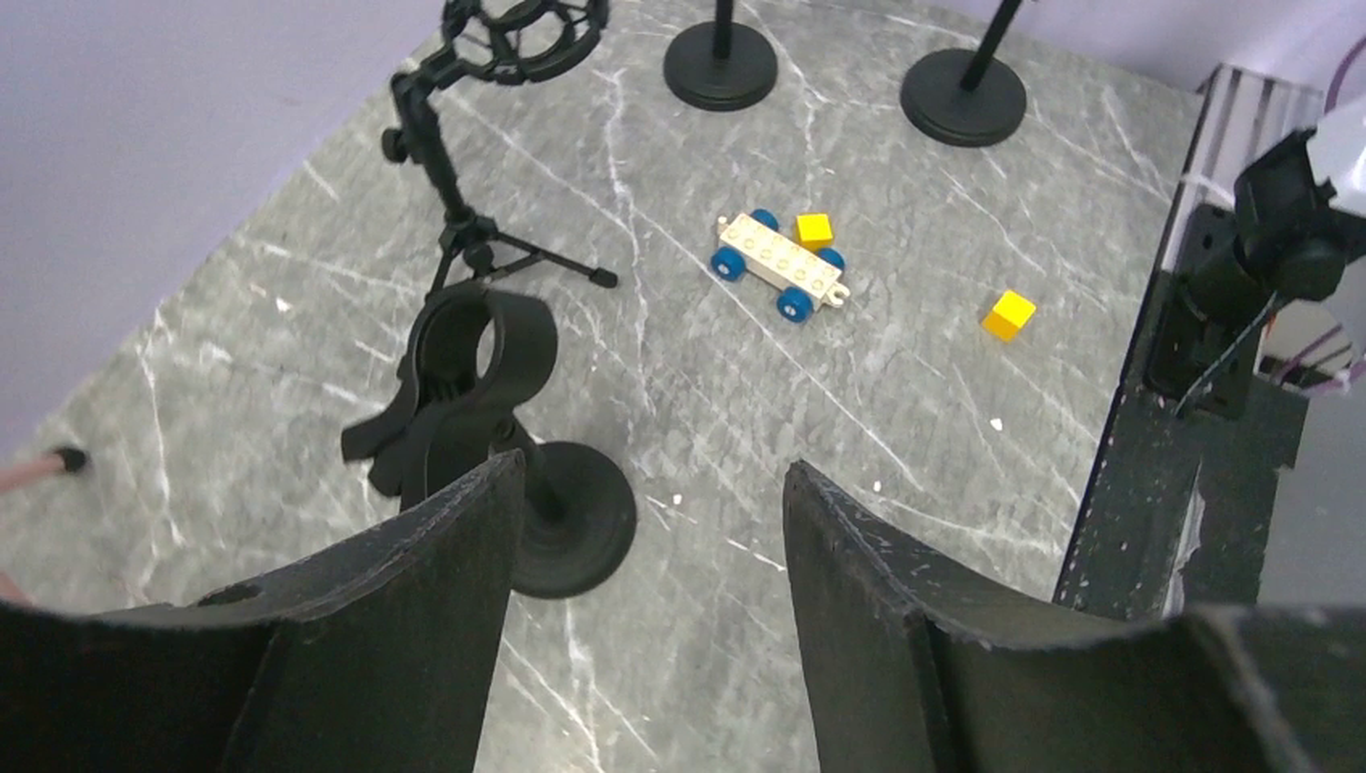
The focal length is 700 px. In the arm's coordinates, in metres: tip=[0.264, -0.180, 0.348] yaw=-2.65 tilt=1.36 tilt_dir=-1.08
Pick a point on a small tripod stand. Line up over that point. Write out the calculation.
Small tripod stand: pixel (414, 144)
Spot straight below the gripper: (681, 655)
Gap right in the picture ≈ -0.160 m
Gap up in the picture ≈ 0.269 m
Picture right, in the arm's axes = (cos(yaw), sin(yaw)) = (cos(-2.65), sin(-2.65)) = (-0.882, -0.472)
Picture up, in the arm's axes = (-sin(yaw), cos(yaw)) = (0.472, -0.882)
Move = gap right · picture right + gap up · picture up = -0.160 · (-0.882, -0.472) + 0.269 · (0.472, -0.882) = (0.268, -0.162) m
New position = tip + move = (0.264, -0.180) + (0.268, -0.162) = (0.532, -0.342) m
Length of the move = √(0.268² + (-0.162)²) = 0.313 m
Already lined up (within 0.02 m)? 0.313 ≥ 0.02, so no
